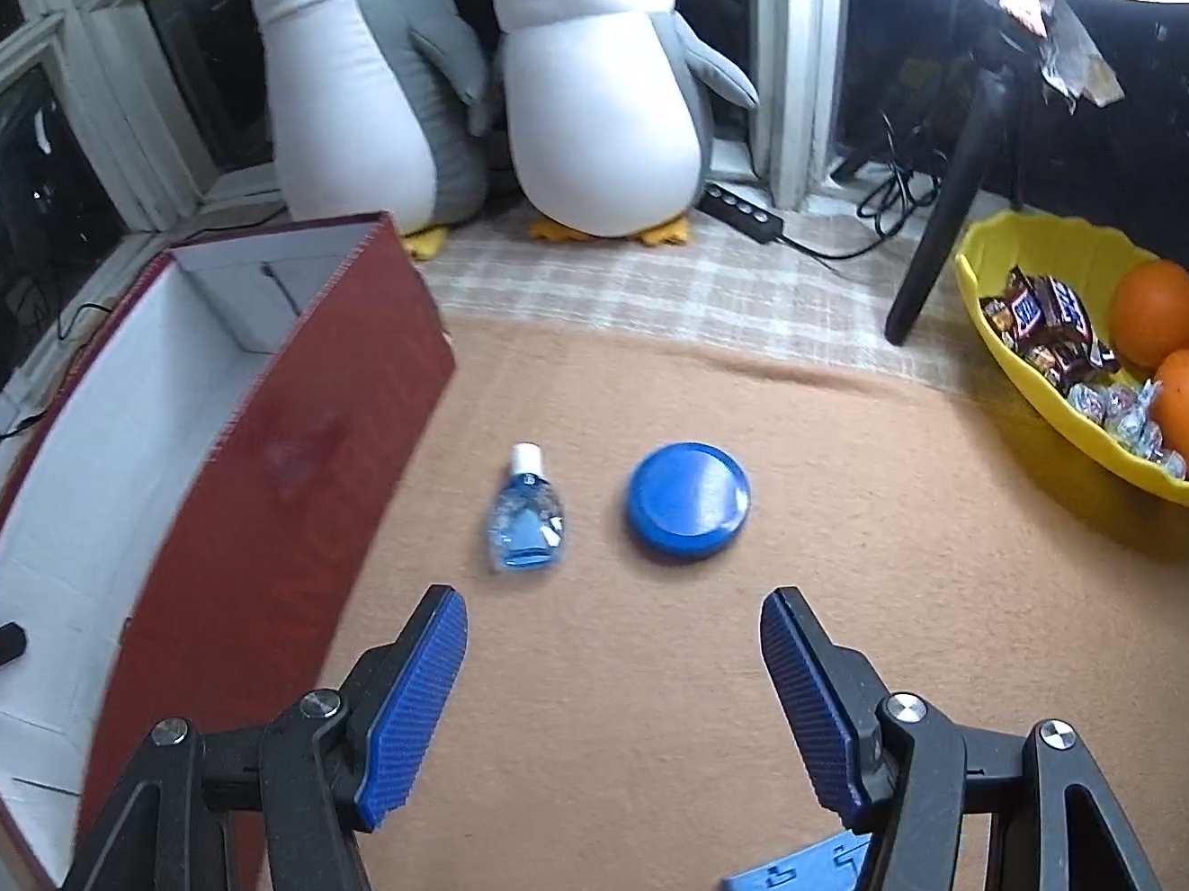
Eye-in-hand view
If the robot clears objects from left to right in the image, which does it pick first, the black tripod leg at (996, 92) or the round blue disc at (686, 490)?
the round blue disc

Which side of the black tripod leg at (996, 92), right or left in the camera view, faces away from the round blue disc at (686, 490)?
right

